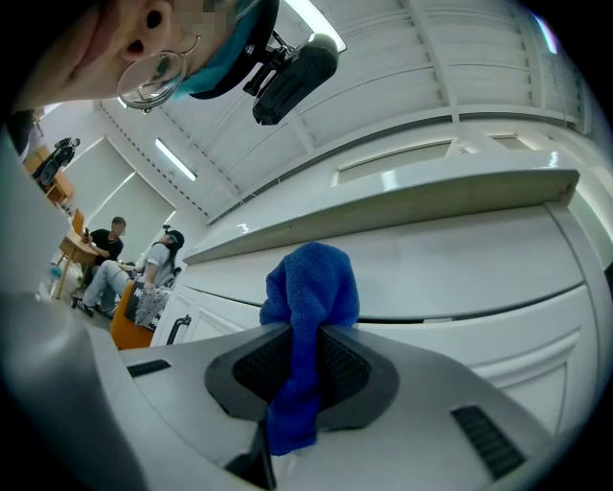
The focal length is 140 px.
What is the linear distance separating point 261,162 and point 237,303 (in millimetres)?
2635

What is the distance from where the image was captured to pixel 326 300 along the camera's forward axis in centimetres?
10.5

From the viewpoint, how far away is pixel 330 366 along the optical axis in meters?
0.079

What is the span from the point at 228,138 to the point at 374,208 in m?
2.835

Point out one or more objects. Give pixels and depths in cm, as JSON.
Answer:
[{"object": "cloth", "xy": [311, 284], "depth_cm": 10.4}]

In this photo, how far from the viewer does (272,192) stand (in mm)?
2227

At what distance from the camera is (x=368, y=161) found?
1471 mm

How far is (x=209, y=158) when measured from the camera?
222.3 cm

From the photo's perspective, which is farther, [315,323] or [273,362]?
[315,323]

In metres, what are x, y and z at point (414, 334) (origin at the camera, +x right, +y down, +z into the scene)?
(0.078, 0.060, 0.082)

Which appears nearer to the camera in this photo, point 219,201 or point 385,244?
point 385,244

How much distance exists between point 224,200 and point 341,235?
3777mm

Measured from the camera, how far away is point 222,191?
9.503ft

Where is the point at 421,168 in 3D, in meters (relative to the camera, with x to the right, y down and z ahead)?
(0.119, -0.085, 0.114)

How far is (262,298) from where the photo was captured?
18.6cm

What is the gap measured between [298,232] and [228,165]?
9.997ft

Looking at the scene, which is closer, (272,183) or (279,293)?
(279,293)

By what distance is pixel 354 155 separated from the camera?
5.168 ft
